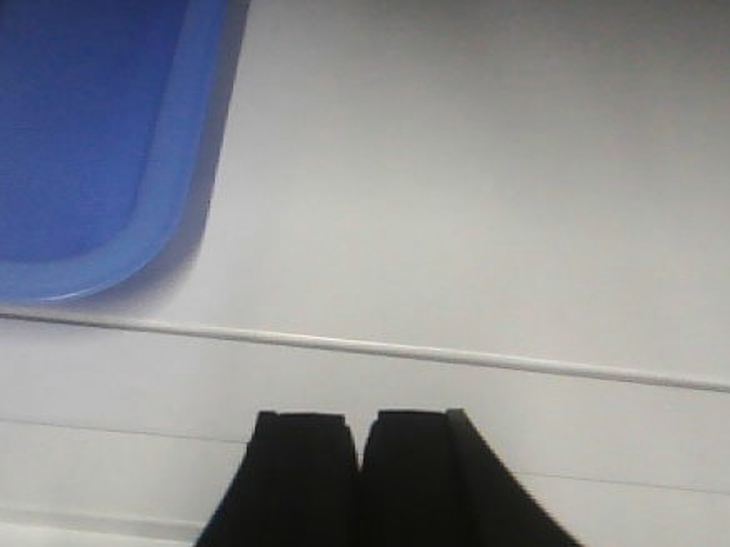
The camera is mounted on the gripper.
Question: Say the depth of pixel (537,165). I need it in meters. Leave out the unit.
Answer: 0.307

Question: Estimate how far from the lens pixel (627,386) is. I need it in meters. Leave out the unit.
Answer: 0.253

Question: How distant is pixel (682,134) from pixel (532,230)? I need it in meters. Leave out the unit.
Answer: 0.082

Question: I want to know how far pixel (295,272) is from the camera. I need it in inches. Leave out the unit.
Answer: 10.7

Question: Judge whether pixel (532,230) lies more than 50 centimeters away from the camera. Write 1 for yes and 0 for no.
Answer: 0

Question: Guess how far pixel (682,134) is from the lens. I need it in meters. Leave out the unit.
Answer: 0.320

